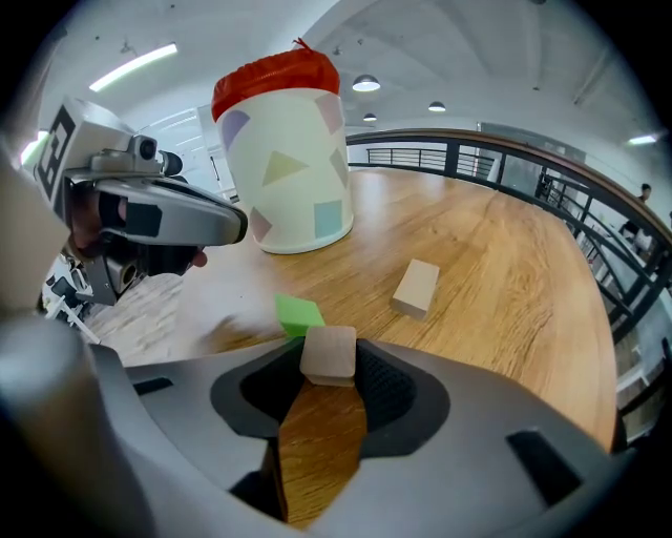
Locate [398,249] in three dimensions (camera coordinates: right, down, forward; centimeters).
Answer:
(8.8, -2.0, 20.3)

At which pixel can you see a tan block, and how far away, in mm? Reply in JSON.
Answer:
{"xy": [417, 286], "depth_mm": 133}

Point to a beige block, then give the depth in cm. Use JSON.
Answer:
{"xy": [329, 352], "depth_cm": 9.1}

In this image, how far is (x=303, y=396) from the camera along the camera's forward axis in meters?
0.089

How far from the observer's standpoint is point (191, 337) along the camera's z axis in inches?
4.91

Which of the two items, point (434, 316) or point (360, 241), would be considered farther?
point (360, 241)

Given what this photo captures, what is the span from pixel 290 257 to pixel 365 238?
0.115m

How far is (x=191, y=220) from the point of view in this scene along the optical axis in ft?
0.259

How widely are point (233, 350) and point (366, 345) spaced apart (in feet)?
0.374

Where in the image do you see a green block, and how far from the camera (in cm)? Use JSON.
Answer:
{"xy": [298, 313], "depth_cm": 12.3}

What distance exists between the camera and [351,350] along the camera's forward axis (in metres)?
0.090

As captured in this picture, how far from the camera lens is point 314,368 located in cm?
8.5

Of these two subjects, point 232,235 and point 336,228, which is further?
point 336,228

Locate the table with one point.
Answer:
[499, 263]

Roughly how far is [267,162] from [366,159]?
26.139ft

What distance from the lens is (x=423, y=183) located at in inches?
20.04

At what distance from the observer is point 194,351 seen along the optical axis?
11.3 cm

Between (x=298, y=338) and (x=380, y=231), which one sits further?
(x=380, y=231)

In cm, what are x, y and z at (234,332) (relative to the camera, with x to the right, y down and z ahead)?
(-9.3, 6.5, 13.0)

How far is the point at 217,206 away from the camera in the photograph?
0.092 metres

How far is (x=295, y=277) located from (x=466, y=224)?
0.315 meters
